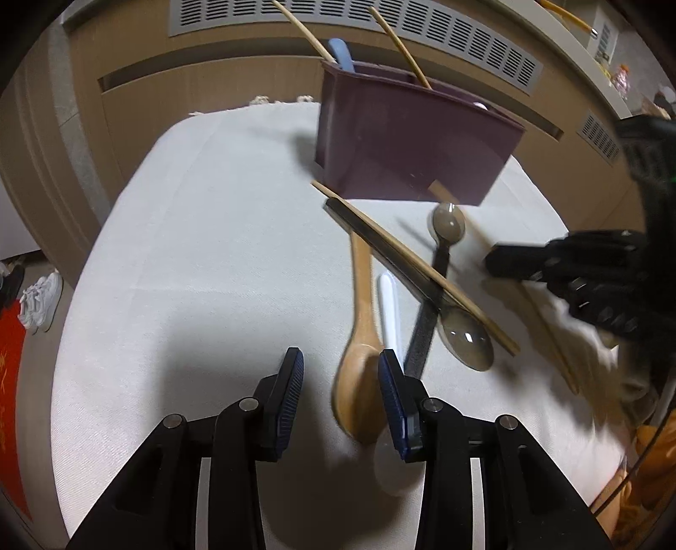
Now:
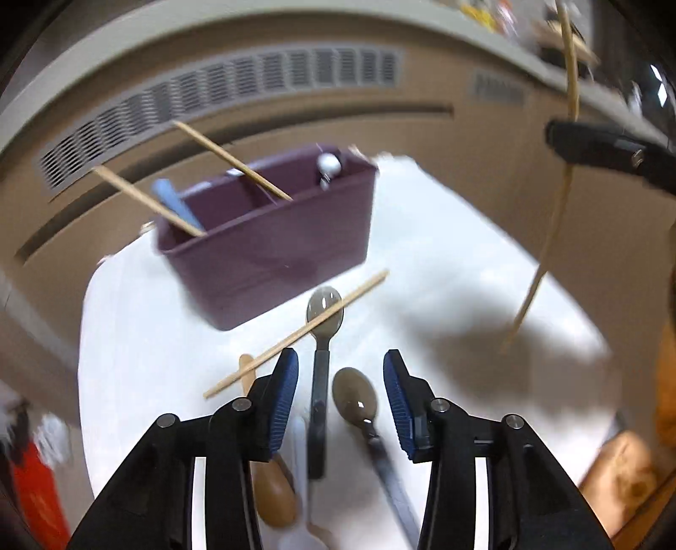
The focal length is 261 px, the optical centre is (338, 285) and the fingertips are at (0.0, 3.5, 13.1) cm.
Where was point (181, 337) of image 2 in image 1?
[282, 189]
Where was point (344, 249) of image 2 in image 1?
[469, 181]
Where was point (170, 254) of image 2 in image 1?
[347, 76]
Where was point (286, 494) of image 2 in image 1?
[369, 377]
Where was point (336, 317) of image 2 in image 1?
[459, 230]
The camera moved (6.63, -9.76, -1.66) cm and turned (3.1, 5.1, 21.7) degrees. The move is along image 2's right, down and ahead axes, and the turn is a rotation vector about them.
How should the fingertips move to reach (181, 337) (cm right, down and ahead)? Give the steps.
In image 1: (282, 189)
Lens distortion: too large to triangulate
Depth by eye ≈ 22.4 cm
Right of the camera ≈ -15.9 cm
Down from the camera ≈ 5.2 cm
Offset = (right, down, depth) - fingertips = (-15.9, 5.2, 22.4) - (0.0, 3.5, 13.1) = (-15.9, 1.7, 9.3) cm
Between the fingers? no
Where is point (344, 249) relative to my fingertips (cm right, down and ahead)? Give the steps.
In image 1: (469, 181)
Lens distortion: too large to triangulate
Depth by eye ≈ 24.1 cm
Right of the camera = (x - centre x) × depth / focal length = (344 - 338) × 24.1 / 261 = 0.6 cm
Down from the camera = (y - centre y) × depth / focal length = (249 - 285) × 24.1 / 261 = -3.3 cm
Offset = (right, down, depth) - fingertips = (0.6, -3.3, 24.1) - (0.0, 3.5, 13.1) = (0.6, -6.8, 11.0) cm
Between the fingers? no
